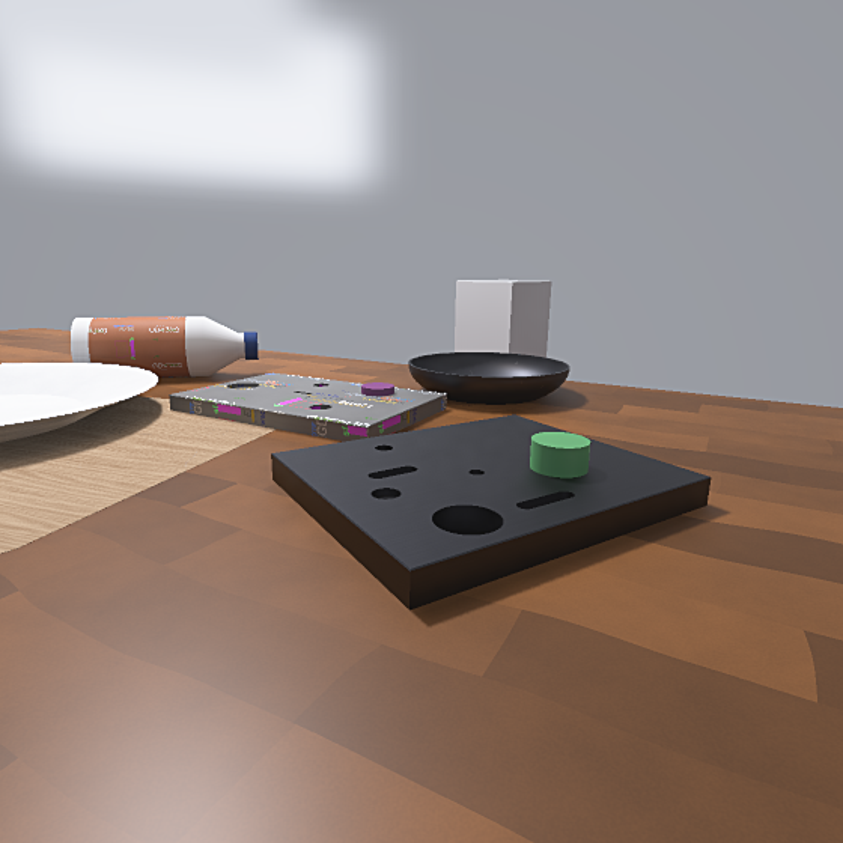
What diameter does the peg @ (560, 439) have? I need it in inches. 1.1 in.
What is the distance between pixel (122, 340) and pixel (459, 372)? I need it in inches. 13.1 in.
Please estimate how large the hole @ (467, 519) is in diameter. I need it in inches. 1.1 in.
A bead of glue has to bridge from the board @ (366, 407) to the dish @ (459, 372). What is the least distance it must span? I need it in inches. 0.4 in.
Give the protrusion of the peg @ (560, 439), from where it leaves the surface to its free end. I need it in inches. 0.6 in.
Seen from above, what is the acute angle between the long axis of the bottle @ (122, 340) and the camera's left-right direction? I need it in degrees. 15 deg.
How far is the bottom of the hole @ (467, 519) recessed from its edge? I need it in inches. 0.4 in.
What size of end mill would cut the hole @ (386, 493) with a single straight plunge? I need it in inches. 0.5 in.
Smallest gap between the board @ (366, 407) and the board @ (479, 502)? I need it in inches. 1.2 in.
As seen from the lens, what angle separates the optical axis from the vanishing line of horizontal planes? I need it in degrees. 15 deg.
